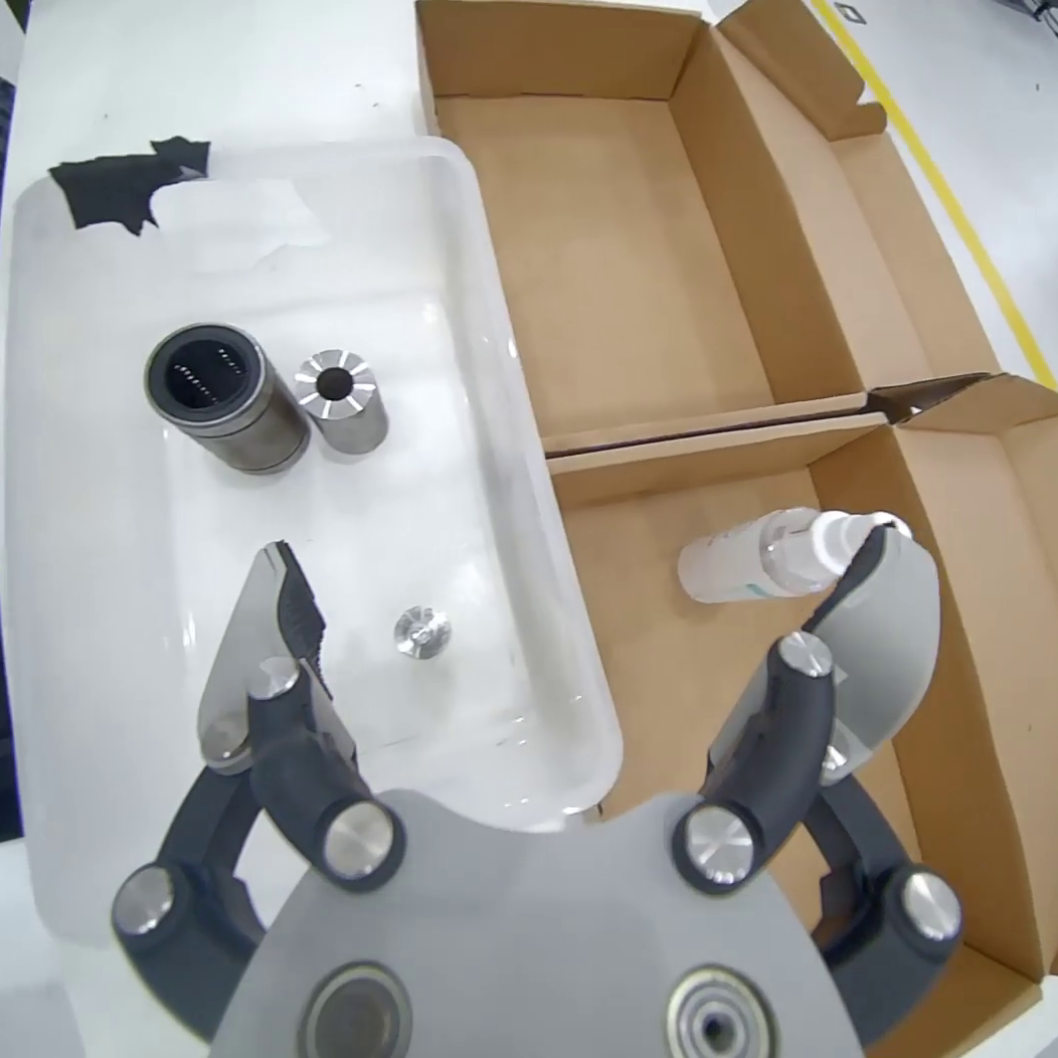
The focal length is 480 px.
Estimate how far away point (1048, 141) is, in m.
1.70
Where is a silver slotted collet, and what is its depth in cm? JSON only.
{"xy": [341, 397], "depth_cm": 24.4}
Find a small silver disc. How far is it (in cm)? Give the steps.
Location: (423, 632)
Opposite edges: (394, 633), (451, 633)
Size in pixels = 451 - 394 = 57 px
Physical size ≈ 2.6 cm
Distance from the camera = focal length × physical size / size in pixels = 480 × 2.6 / 57 = 21.9 cm
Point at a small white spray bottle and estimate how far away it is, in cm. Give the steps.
Location: (768, 554)
Opposite edges: (788, 509), (801, 597)
Size in pixels = √((801 - 788)² + (597 - 509)²) = 89 px
Physical size ≈ 3.9 cm
Distance from the camera = focal length × physical size / size in pixels = 480 × 3.9 / 89 = 21.0 cm
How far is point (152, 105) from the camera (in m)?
0.31
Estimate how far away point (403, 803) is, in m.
0.06
